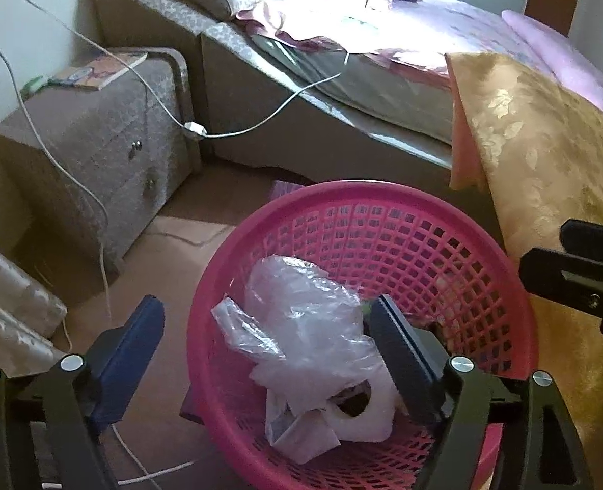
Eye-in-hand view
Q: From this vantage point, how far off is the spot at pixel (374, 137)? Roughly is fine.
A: 0.72 metres
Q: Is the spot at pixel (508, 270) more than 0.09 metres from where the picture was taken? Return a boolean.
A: true
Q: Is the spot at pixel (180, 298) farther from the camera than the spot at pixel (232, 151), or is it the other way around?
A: the spot at pixel (232, 151)
